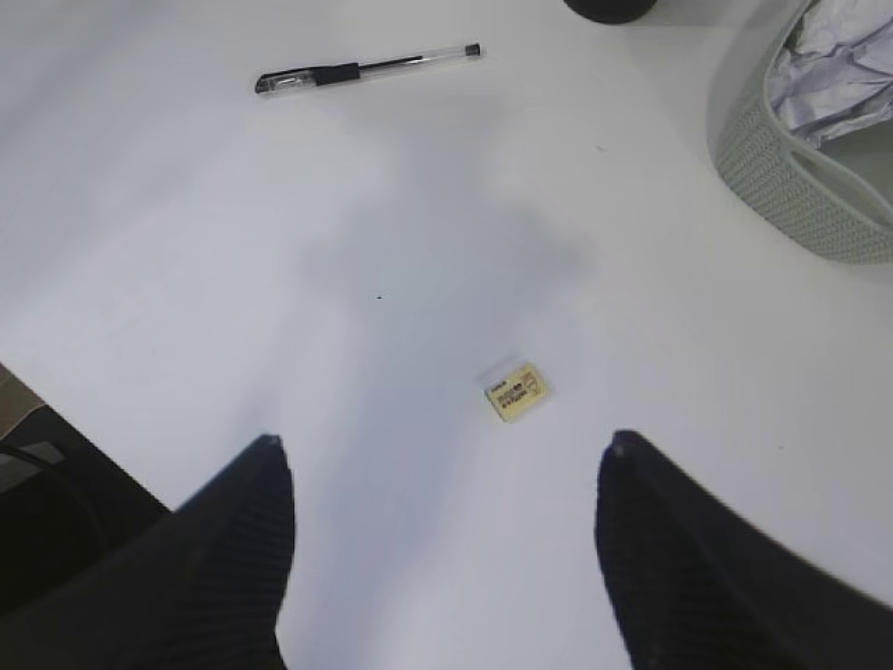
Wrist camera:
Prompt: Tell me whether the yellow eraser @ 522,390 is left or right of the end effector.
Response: Right

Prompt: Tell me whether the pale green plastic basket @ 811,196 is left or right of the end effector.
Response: Right

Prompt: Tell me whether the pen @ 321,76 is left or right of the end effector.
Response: Left

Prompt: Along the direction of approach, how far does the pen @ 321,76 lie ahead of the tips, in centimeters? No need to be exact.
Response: 37cm

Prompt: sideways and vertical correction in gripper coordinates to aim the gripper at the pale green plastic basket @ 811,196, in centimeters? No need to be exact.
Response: Right: 21cm / down: 3cm

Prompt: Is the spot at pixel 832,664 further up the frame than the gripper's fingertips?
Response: No

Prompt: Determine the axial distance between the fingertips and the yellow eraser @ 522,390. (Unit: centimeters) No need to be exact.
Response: 25cm

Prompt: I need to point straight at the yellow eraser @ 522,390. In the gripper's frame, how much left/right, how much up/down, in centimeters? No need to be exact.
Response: Right: 5cm / down: 14cm

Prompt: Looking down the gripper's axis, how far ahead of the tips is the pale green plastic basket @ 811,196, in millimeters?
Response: 274mm

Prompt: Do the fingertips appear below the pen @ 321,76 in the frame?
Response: Yes

